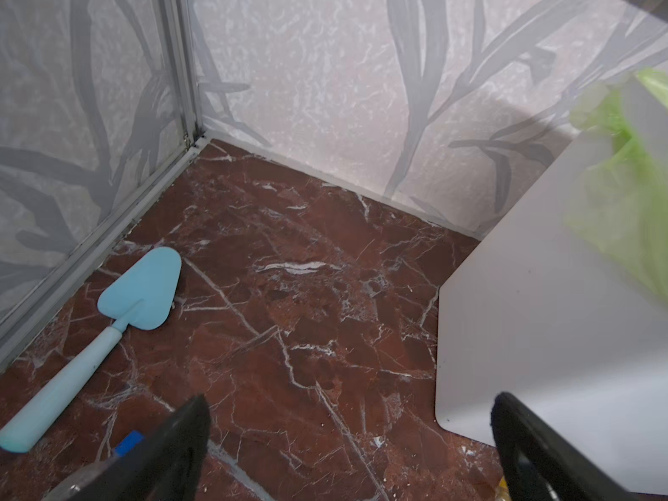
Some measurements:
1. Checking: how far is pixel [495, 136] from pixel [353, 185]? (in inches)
Just about 10.0 in.
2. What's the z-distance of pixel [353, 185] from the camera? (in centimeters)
Somewhere near 56.2 cm.
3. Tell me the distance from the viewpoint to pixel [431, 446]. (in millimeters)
It's about 327 mm away.
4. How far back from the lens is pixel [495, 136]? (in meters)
0.441 m from the camera.
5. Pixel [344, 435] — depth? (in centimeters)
Roughly 31.6 cm.
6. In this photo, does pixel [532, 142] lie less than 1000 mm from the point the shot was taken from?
Yes.
